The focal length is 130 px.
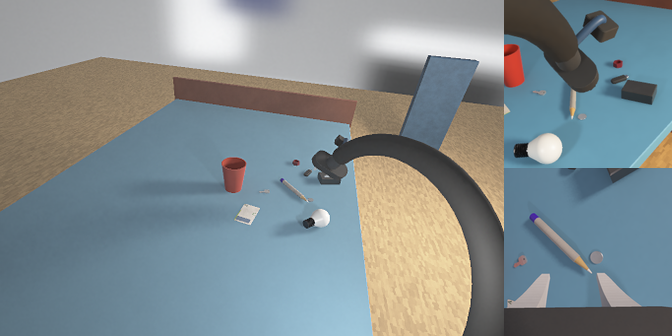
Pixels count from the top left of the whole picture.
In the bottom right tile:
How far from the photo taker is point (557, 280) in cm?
23.6

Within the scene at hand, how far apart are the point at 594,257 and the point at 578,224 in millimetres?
59

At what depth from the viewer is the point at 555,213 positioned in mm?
228

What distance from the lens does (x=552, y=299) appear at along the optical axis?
242mm

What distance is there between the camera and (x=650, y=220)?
187 mm

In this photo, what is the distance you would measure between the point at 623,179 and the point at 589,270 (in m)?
0.138

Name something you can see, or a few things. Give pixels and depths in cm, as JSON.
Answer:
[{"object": "coin", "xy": [596, 257], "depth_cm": 21.0}, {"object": "key", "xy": [521, 261], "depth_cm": 25.5}, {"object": "marker", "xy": [558, 241], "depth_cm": 21.5}]

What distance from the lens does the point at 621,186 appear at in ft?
0.636

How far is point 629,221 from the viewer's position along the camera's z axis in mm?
194

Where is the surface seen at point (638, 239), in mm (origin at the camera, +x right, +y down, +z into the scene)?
(67, -17, 192)

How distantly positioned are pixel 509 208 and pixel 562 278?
0.185 meters

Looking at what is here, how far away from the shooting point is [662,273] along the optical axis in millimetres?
187

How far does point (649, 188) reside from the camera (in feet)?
0.606

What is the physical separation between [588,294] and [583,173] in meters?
0.192

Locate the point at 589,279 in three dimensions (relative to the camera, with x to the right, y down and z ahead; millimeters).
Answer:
(1, 45, 218)
